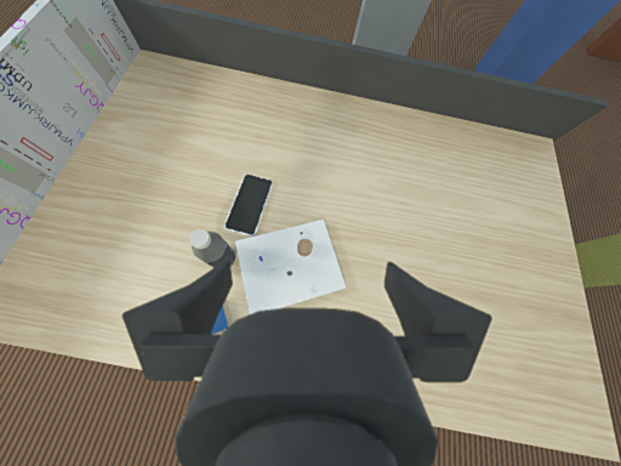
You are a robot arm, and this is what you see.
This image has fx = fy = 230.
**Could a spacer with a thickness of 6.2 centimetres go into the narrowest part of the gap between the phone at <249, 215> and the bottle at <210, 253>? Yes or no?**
no

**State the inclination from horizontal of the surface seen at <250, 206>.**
~0 deg

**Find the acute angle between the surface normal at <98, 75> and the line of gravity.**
~90 deg

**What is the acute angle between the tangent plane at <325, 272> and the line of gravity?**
~90 deg

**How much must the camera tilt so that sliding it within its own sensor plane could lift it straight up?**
~70 deg

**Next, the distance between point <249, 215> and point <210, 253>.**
~16.1 centimetres

